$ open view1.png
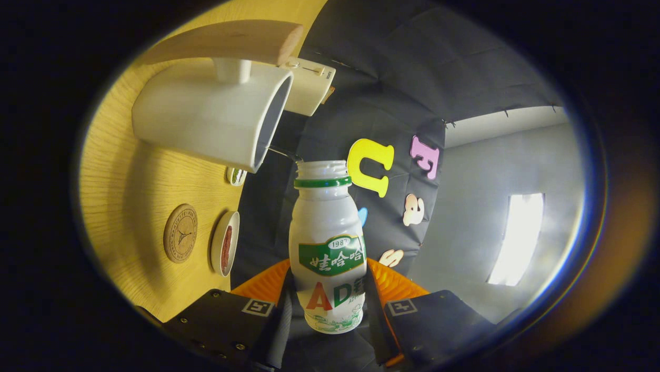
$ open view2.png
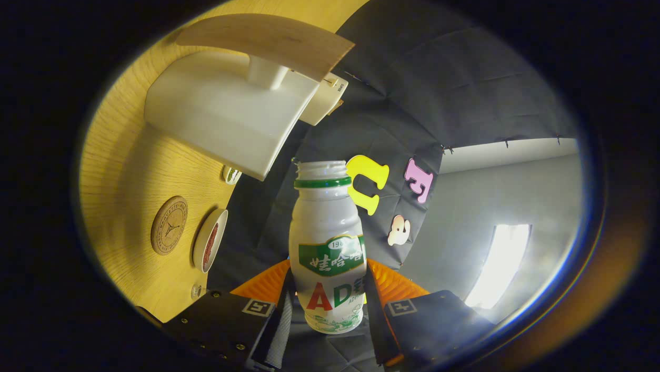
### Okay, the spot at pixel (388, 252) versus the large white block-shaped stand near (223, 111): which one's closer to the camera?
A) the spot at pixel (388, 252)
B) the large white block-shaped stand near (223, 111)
B

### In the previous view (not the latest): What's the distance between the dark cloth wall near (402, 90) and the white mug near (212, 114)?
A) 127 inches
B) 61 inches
B

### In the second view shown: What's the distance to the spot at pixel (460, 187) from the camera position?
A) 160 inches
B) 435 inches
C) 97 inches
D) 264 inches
C

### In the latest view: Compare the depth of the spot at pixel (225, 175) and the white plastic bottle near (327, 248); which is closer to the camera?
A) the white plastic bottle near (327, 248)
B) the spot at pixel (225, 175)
A

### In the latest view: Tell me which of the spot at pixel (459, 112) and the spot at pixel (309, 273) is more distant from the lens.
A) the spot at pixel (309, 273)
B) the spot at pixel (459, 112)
B

